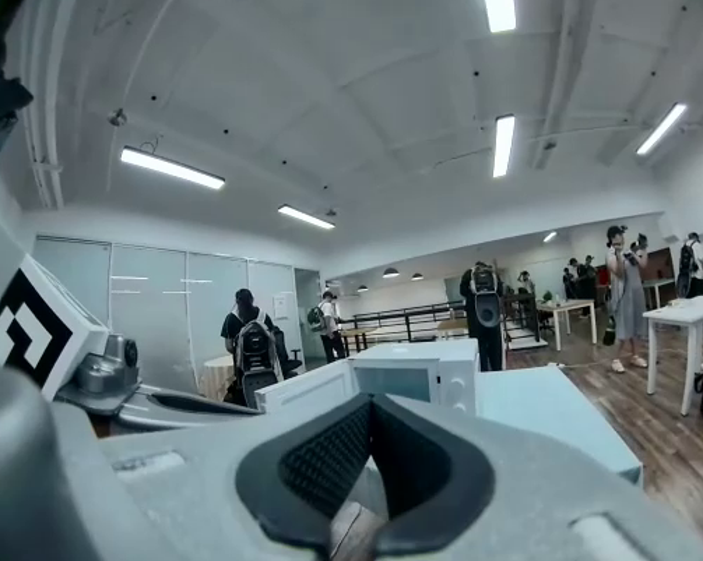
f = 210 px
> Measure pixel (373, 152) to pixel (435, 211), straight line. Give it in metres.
That's roughly 1.707 metres.
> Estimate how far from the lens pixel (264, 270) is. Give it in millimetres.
Roughly 3867 millimetres.
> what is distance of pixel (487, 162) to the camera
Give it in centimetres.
Pixel (487, 162) sits about 305.0 centimetres away.
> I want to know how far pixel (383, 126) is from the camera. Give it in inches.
It's roughly 100.0 inches from the lens.
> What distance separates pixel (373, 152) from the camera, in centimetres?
About 305.5 centimetres from the camera.
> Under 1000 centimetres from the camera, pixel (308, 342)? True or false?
True.
